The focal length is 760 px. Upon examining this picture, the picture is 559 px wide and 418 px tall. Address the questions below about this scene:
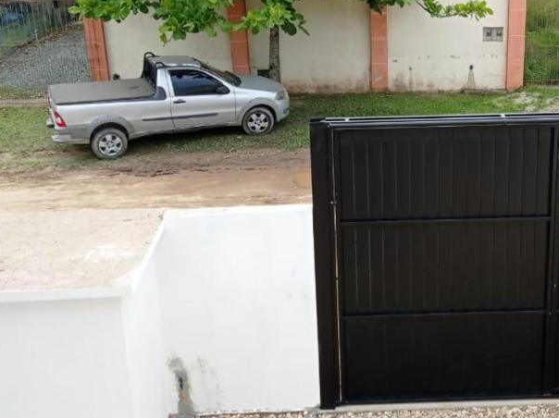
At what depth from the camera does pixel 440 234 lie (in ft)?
18.0

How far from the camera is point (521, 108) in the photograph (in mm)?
13049

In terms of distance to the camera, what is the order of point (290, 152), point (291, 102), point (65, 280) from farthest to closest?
point (291, 102) > point (290, 152) > point (65, 280)

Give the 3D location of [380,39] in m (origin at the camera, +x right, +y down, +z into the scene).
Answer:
(1.87, -3.16, 13.92)

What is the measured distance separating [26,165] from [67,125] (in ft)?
3.16

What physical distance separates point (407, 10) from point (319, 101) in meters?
2.35

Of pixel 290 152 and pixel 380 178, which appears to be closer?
pixel 380 178

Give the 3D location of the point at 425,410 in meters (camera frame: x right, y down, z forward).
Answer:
(1.11, 1.52, 5.89)

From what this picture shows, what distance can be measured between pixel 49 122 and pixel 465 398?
8.32m

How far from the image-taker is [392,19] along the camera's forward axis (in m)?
13.8

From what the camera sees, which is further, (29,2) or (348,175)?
(29,2)

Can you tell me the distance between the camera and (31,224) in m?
6.00

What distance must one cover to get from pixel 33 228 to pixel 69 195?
5081 mm

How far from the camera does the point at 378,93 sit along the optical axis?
46.9 ft

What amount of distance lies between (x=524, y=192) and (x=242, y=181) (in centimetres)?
604

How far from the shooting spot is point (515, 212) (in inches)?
210

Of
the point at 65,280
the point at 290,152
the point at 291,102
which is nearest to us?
the point at 65,280

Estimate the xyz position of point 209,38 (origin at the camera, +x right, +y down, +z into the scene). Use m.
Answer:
(-1.28, -3.15, 14.17)

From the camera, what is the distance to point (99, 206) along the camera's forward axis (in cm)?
1031

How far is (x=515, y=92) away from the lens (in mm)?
13834

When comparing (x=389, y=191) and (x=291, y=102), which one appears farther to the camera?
(x=291, y=102)

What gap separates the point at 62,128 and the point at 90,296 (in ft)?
24.2

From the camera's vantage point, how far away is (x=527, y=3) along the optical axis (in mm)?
14001
